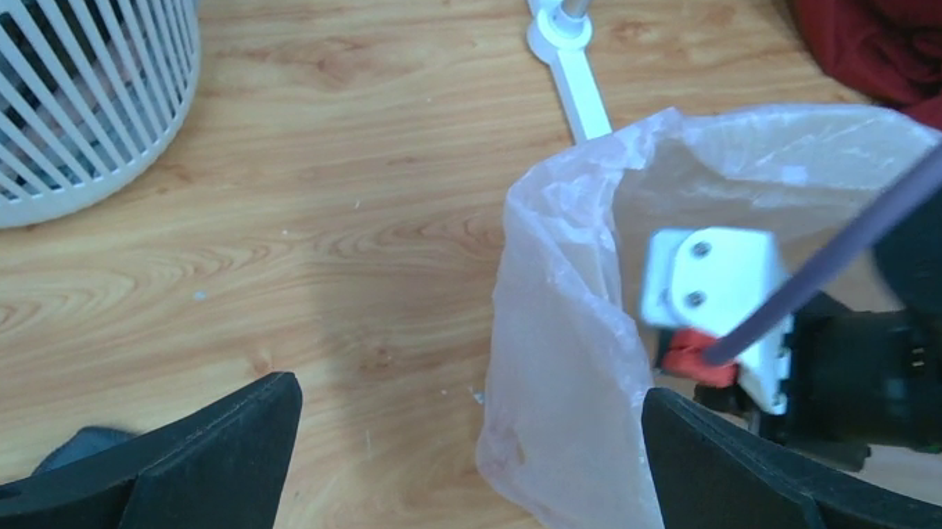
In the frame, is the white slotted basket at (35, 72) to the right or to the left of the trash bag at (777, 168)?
left
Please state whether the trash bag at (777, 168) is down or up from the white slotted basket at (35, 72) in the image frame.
down
